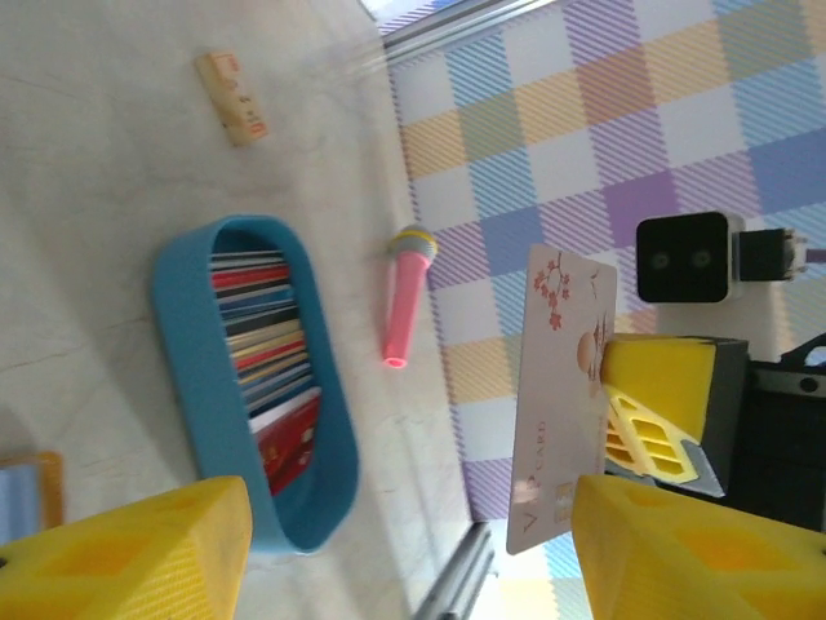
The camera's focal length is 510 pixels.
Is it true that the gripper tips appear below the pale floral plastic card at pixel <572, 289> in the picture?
Yes.

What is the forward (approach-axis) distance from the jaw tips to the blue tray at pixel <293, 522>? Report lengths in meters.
0.154 meters.

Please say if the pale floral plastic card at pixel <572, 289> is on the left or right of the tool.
Right.

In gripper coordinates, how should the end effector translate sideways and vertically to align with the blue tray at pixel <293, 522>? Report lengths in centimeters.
Left: 6.9 centimeters and down: 18.0 centimeters.

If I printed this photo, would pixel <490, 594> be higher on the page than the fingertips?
No.

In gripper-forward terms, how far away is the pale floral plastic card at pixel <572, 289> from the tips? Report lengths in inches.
2.8 inches.

